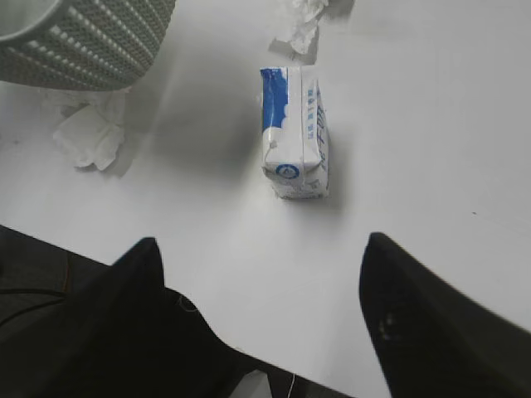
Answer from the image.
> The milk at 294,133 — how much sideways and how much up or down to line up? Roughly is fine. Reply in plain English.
Go 0.02 m right and 0.01 m up.
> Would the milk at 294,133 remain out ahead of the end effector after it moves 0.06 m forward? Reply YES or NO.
YES.
